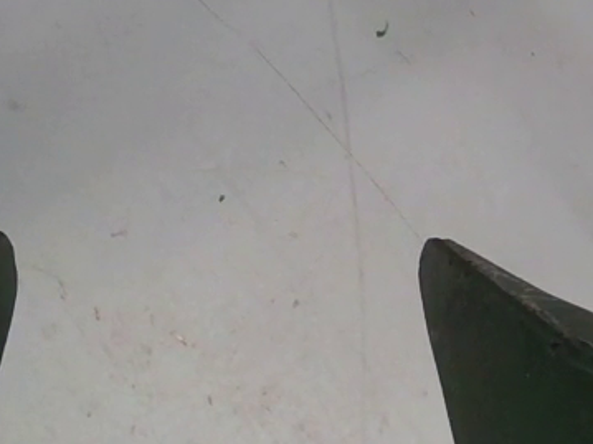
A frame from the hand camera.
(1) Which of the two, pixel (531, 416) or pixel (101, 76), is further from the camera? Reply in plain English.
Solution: I think pixel (101, 76).
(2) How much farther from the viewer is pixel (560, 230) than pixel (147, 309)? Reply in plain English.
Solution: 9.2 cm farther.
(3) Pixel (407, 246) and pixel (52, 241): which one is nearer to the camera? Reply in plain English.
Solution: Pixel (52, 241) sits closer.
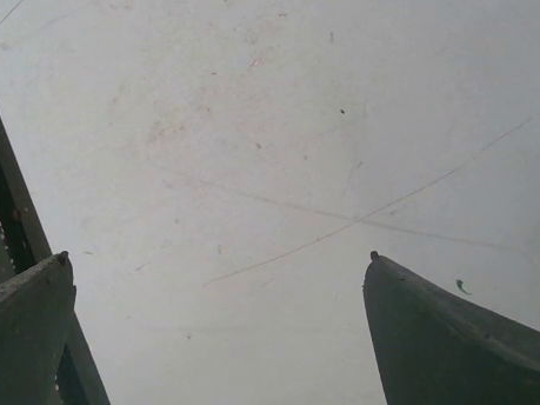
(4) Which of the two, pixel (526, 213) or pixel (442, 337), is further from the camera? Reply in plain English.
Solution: I think pixel (526, 213).
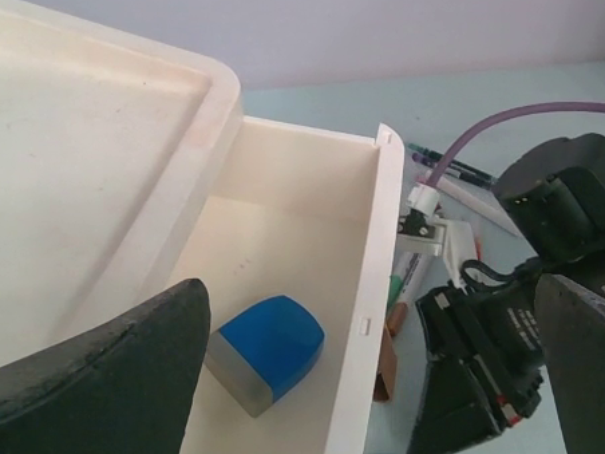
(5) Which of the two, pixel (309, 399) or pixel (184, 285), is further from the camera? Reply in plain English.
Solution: I think pixel (309, 399).
